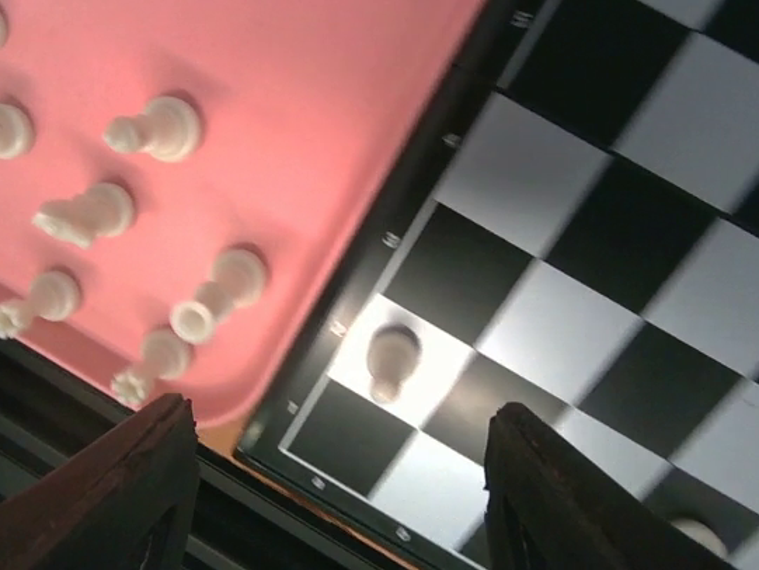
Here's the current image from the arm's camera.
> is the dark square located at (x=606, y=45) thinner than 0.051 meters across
Yes
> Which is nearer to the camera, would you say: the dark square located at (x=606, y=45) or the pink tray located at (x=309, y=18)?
The dark square is closer.
